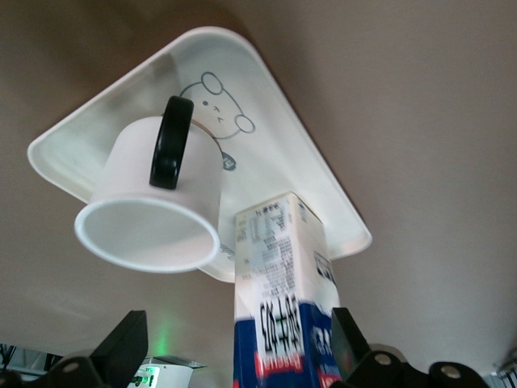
**Question:** Where's the tray at [211, 66] relative to you, gripper frame, all three ways in centimeters? Format: JSON Count left and up and forward as positive.
**Answer:** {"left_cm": 2.3, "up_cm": 14.5, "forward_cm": 5.5}

